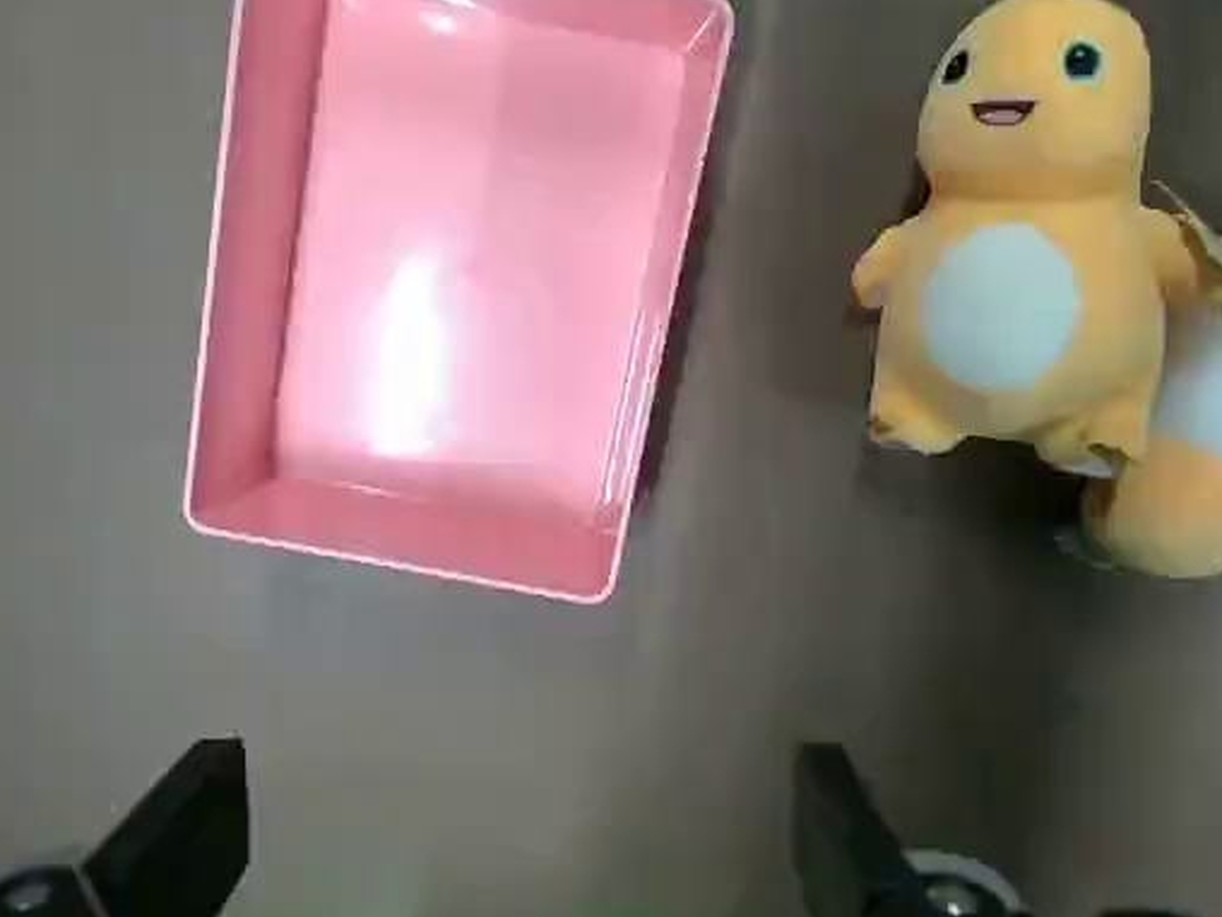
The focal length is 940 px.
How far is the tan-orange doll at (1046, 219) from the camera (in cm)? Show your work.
Real size: about 21.8 cm
Edges: (973, 434), (1119, 9)
Apparent size = sqrt((1119 - 973)^2 + (434 - 9)^2) = 449 px
Distance = focal length * real size / apparent size = 940 * 21.8 / 449 = 45.6 cm
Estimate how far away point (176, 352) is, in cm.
59.0
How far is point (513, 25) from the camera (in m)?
0.546
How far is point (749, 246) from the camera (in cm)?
57.6
